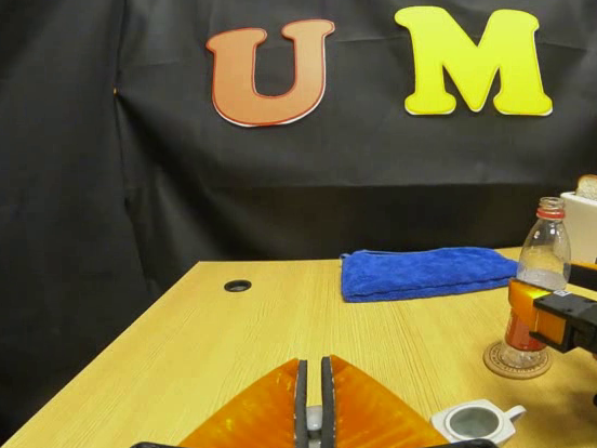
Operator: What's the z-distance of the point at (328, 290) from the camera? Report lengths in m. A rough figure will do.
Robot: 0.60 m
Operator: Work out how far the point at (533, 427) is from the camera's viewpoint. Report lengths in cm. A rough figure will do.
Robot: 21 cm
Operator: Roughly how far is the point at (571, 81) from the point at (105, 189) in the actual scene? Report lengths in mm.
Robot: 1126 mm
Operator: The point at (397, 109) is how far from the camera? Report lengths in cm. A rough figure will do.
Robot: 65 cm
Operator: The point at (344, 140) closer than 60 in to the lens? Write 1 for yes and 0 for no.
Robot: 1
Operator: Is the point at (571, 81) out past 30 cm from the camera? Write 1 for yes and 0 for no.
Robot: 1
